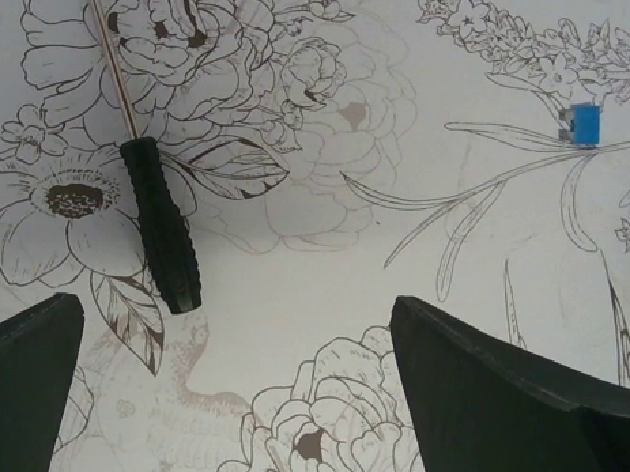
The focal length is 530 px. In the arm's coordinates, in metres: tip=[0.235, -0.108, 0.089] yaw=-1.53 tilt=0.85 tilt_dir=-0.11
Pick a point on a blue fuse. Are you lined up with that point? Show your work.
Blue fuse: pixel (584, 117)
Spot straight below the gripper: (197, 278)
Gap right in the image: about 0.191 m
Gap up in the image: about 0.073 m
Image right, in the arm's axes = (cos(yaw), sin(yaw)) = (cos(-1.53), sin(-1.53)) = (0.041, -0.999)
Image up, in the arm's axes = (-sin(yaw), cos(yaw)) = (0.999, 0.041)
Move = gap right * image right + gap up * image up = 0.191 * (0.041, -0.999) + 0.073 * (0.999, 0.041) = (0.081, -0.188) m
Target = tip + move = (0.235, -0.108) + (0.081, -0.188) = (0.316, -0.296) m
Distance to move = sqrt(0.081^2 + (-0.188)^2) = 0.205 m
Lined up (within 0.02 m)? 0.205 >= 0.02, so no
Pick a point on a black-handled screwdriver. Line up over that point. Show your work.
Black-handled screwdriver: pixel (169, 252)
Spot straight below the gripper: (197, 278)
Gap right in the image: about -0.011 m
Gap up in the image: about 0.010 m
Image right, in the arm's axes = (cos(yaw), sin(yaw)) = (cos(-1.53), sin(-1.53)) = (0.041, -0.999)
Image up, in the arm's axes = (-sin(yaw), cos(yaw)) = (0.999, 0.041)
Move = gap right * image right + gap up * image up = -0.011 * (0.041, -0.999) + 0.010 * (0.999, 0.041) = (0.010, 0.011) m
Target = tip + move = (0.235, -0.108) + (0.010, 0.011) = (0.245, -0.097) m
Distance to move = sqrt(0.010^2 + 0.011^2) = 0.015 m
Lined up before moving (within 0.02 m)? 0.015 < 0.02, so yes
